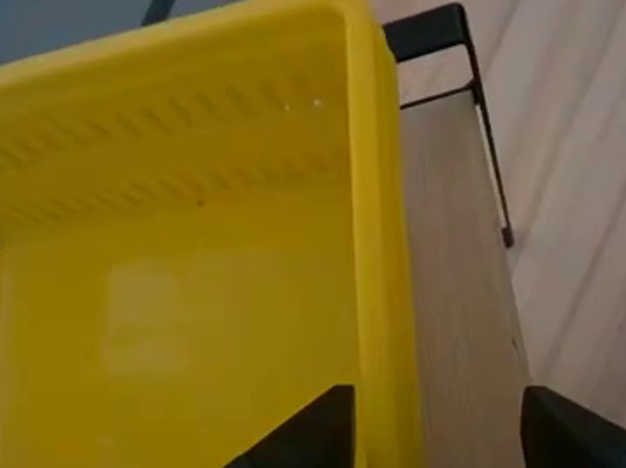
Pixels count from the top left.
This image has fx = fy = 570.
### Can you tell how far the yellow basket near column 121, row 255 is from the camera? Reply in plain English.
About 18.2 cm from the camera.

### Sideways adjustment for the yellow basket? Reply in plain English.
It's 9.9 cm to the left.

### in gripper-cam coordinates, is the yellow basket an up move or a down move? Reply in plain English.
In the picture, up.

